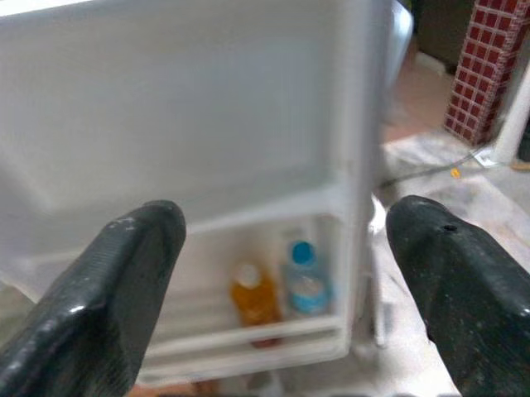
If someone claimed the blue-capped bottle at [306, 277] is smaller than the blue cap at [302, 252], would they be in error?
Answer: Yes
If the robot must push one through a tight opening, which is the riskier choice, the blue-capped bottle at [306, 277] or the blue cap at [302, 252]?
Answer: The blue-capped bottle
